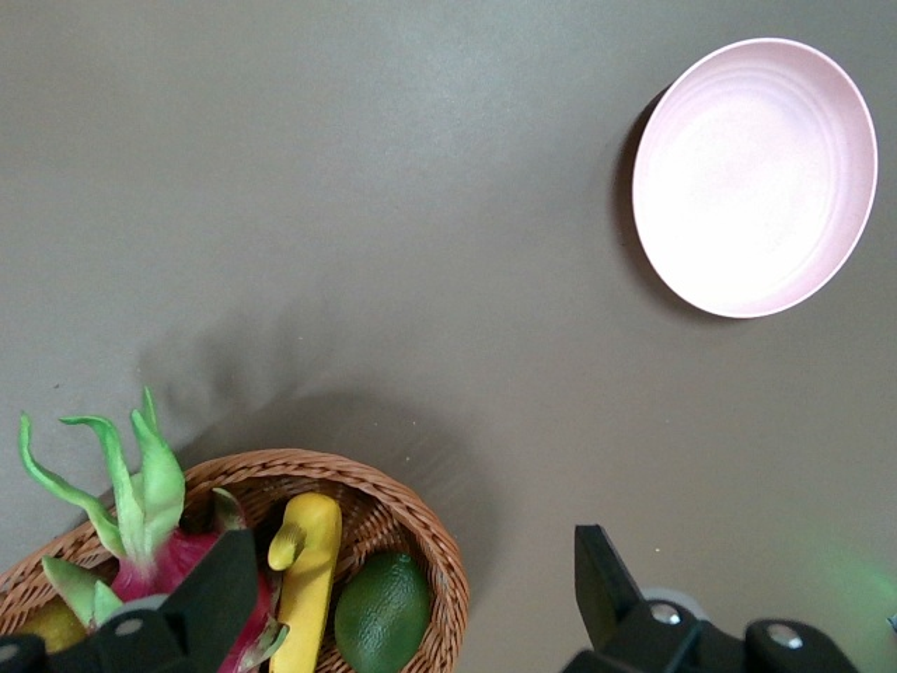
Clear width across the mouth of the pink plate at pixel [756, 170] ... 187 mm
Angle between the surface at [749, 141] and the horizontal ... 0 degrees
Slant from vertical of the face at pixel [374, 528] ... 88 degrees
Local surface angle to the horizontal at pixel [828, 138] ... 21 degrees
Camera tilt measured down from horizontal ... 76 degrees
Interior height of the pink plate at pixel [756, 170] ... 19 mm
